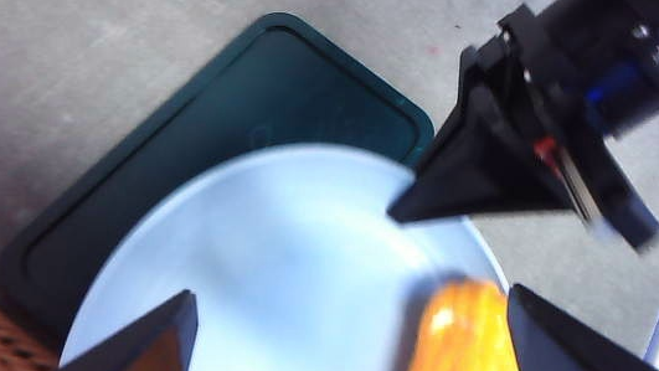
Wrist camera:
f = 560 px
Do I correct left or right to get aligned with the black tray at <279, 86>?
Left

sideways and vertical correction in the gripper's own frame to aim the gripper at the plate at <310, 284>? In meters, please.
0.022 m left, 0.079 m down

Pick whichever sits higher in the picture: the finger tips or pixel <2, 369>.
The finger tips

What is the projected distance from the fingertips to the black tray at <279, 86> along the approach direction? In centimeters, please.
Around 30.9 cm

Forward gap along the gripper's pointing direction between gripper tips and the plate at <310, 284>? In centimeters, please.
Around 13.3 cm

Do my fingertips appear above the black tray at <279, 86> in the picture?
No

